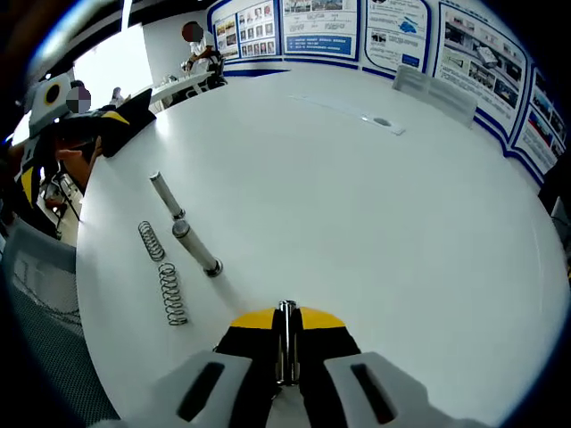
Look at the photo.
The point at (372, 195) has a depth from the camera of 18.6 cm.
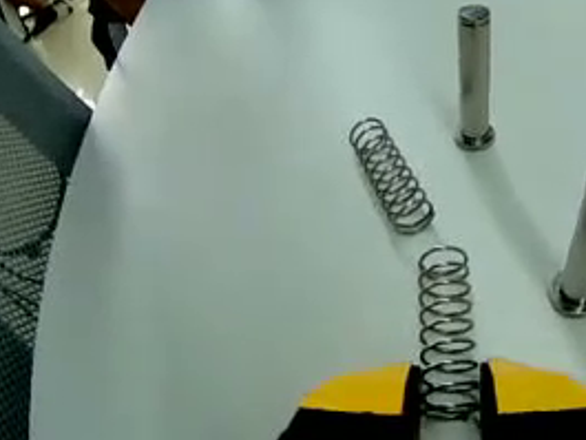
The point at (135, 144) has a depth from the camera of 24.4 cm.
